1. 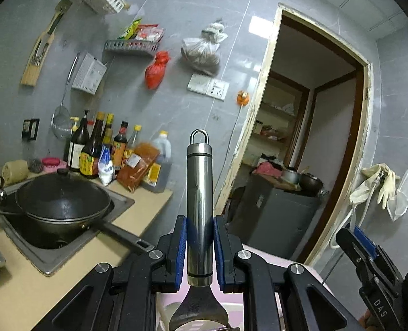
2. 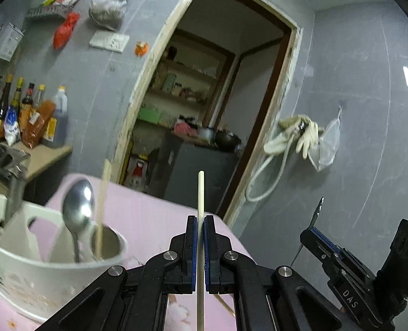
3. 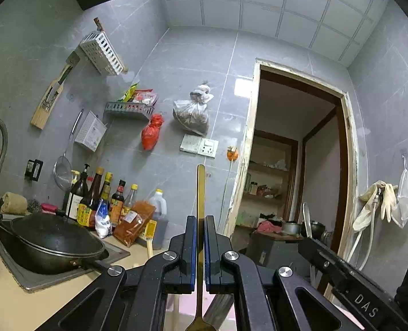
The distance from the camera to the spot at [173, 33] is 1.124 metres.
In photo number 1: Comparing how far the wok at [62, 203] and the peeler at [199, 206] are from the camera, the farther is the wok.
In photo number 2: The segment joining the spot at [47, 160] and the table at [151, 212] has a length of 0.414 metres.
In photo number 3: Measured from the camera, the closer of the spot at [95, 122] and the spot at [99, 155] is the spot at [95, 122].
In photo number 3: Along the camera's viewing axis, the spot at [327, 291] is 0.618 metres out.
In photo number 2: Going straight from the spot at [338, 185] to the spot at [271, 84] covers 0.719 metres.
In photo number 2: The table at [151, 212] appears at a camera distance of 0.409 metres.
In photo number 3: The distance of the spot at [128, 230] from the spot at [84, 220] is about 0.184 metres.
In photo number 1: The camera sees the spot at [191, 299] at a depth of 0.093 metres.
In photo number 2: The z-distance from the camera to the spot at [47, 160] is 0.410 metres.
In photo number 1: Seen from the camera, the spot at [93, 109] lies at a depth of 0.720 metres.
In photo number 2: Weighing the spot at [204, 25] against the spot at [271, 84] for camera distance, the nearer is the spot at [271, 84].
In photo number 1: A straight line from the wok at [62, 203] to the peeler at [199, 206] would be 0.392 metres long.
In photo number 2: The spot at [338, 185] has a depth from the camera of 0.595 metres.
